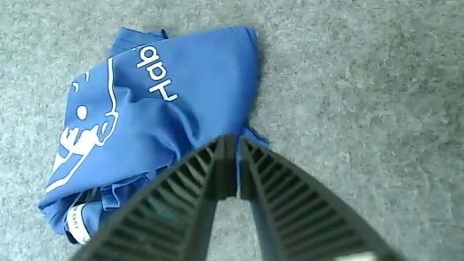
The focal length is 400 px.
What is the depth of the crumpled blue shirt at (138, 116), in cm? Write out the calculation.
Actual size ≈ 19.1 cm
Opposite edges: (54, 162), (258, 52)
Size in pixels = √((258 − 54)² + (162 − 52)²) = 232 px
Depth = focal length × actual size ÷ size in pixels = 400 × 19.1 ÷ 232 = 32.9 cm
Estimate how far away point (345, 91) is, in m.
0.33
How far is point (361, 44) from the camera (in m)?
0.33
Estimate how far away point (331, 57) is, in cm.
33.5
